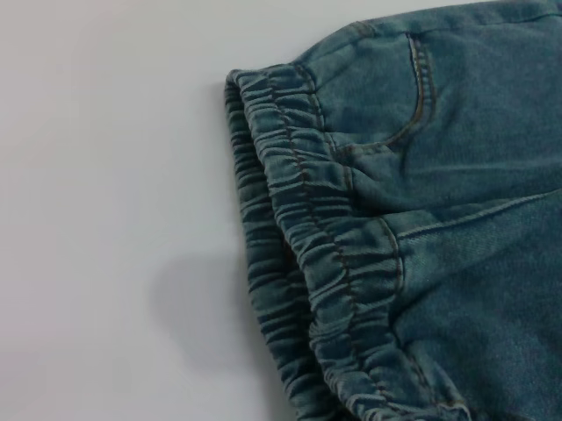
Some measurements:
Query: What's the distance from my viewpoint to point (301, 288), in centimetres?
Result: 22.8cm.
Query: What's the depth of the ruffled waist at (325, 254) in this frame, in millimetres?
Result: 218mm.
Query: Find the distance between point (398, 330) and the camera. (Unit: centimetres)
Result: 22.5cm.
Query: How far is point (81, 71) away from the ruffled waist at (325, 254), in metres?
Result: 0.162m.
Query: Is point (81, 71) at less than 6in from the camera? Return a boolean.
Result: False
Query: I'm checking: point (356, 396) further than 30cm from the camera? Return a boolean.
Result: False
